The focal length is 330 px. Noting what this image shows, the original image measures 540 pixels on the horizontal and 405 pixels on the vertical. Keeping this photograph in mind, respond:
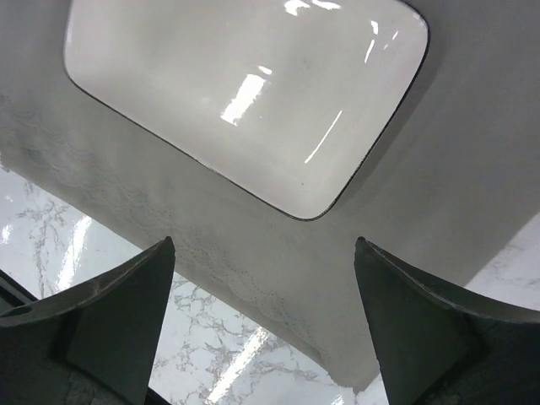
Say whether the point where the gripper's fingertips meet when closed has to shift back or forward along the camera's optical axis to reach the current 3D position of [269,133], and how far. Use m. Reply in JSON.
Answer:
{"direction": "forward", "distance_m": 0.105}

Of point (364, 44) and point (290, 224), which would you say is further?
point (290, 224)

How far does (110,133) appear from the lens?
1.010 feet

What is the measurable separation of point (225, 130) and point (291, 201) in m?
0.077

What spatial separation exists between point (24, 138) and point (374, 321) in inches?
14.66

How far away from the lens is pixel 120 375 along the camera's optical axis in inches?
3.73

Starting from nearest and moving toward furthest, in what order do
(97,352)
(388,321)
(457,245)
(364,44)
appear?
(97,352) → (388,321) → (364,44) → (457,245)

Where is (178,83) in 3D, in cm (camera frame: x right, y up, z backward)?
(-7.3, 9.7, -26.5)

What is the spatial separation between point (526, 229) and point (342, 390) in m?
0.214

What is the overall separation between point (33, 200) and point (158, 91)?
0.723 ft

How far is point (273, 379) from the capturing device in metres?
0.337

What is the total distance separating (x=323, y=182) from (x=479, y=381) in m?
0.192

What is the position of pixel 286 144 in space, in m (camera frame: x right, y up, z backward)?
(0.014, 0.045, -0.253)

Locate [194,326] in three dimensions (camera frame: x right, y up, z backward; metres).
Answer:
(-0.078, -0.130, -0.349)

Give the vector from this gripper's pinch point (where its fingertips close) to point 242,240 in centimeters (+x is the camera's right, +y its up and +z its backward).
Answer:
(-2.1, -1.3, -14.6)

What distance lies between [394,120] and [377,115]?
1.6 cm

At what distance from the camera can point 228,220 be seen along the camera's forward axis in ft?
0.966

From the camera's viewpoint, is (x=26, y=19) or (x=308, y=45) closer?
(x=308, y=45)

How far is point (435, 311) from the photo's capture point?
7.8 cm

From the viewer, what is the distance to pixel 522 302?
0.813 feet

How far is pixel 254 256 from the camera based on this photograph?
0.295 meters

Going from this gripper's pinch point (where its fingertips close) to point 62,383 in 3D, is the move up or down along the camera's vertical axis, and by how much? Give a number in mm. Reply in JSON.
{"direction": "down", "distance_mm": 18}

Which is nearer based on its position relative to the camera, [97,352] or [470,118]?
[97,352]

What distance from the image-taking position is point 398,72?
0.220 m

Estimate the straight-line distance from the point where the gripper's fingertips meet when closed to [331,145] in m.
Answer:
0.125

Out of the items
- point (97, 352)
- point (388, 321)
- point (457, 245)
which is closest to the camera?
point (97, 352)

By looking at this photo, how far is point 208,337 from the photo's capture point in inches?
13.68
